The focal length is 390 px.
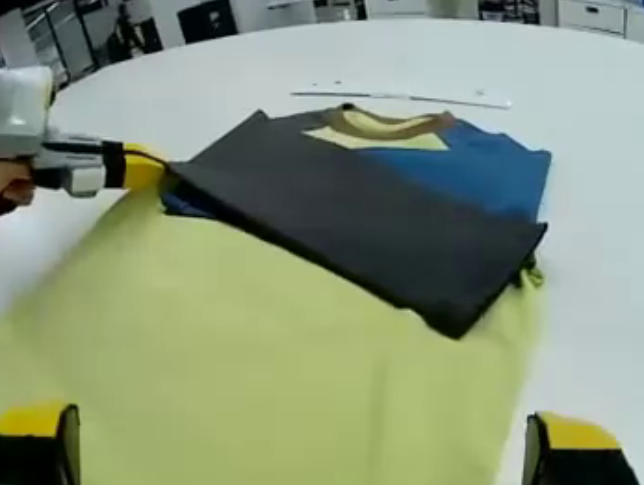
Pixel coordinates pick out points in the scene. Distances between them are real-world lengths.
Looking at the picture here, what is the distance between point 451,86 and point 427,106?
0.08 metres

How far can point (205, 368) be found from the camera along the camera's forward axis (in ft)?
0.64

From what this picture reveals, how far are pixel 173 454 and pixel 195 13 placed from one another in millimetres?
2893

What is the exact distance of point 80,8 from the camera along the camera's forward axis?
418.3 centimetres

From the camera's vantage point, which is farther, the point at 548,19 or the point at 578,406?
the point at 548,19

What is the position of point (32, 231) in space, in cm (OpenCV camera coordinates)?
(-33.2, -1.1, 36.2)

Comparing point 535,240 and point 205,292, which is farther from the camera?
point 205,292

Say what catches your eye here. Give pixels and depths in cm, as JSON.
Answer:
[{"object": "folded garment", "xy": [368, 203], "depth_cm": 27.7}, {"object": "thin white strip", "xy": [405, 95], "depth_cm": 45.1}, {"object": "large yellow cloth", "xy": [275, 389], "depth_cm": 17.9}]

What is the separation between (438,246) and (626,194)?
17.6cm

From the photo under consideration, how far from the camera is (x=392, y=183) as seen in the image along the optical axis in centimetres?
29.3

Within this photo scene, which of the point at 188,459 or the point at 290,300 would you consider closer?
the point at 188,459

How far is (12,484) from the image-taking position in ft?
0.17

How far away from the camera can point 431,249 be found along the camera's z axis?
229 millimetres

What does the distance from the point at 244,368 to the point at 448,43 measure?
0.69m

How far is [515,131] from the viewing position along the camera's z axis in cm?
34.1

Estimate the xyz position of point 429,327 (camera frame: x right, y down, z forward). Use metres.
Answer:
(0.055, 0.044, 0.192)

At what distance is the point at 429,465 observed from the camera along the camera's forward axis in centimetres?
13.7

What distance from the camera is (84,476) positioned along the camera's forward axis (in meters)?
0.14
